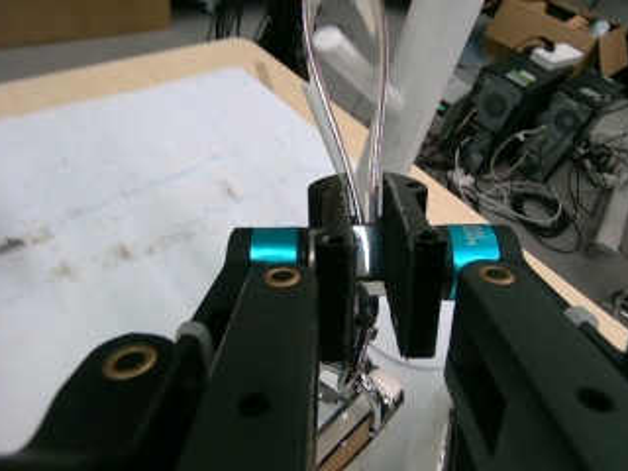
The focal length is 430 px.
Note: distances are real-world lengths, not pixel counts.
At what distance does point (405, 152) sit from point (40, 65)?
1845 mm

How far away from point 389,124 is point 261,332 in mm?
115

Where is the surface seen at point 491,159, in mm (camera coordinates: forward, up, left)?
(1477, 266, -626)

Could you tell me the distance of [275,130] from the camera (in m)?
0.434

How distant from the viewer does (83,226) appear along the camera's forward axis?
31.8cm

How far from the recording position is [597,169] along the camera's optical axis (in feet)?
5.350

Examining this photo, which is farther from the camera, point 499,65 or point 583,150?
point 583,150

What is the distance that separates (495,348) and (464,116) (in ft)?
5.087

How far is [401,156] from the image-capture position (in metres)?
0.163

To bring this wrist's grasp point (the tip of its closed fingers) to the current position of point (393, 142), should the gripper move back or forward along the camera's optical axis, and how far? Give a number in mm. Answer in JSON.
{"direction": "forward", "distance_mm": 48}

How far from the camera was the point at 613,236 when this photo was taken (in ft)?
4.328

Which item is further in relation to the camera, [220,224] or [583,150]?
[583,150]

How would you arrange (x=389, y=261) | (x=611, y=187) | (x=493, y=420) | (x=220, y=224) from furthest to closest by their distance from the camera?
1. (x=611, y=187)
2. (x=220, y=224)
3. (x=389, y=261)
4. (x=493, y=420)

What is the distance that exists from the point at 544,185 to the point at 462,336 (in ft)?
5.411

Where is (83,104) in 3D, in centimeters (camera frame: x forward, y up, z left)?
(40.9, 12.4, 21.8)

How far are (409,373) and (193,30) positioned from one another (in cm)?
205.3

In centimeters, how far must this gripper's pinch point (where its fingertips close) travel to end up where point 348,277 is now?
2.2

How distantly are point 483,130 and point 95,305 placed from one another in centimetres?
140.5

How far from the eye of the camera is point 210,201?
355 millimetres

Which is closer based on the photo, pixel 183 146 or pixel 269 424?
pixel 269 424

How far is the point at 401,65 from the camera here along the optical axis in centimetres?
14.5

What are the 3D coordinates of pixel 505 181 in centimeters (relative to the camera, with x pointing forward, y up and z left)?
(148.6, 19.2, -67.9)

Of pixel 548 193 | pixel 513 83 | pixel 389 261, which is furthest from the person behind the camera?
pixel 548 193

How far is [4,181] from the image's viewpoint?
0.334m

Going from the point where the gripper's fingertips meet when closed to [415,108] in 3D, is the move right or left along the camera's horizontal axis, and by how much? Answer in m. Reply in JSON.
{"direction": "right", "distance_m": 0.023}

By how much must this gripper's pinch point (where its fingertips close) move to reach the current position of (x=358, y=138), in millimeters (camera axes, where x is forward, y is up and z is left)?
(345, 111, -35)

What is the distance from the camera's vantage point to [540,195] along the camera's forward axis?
4.814 ft
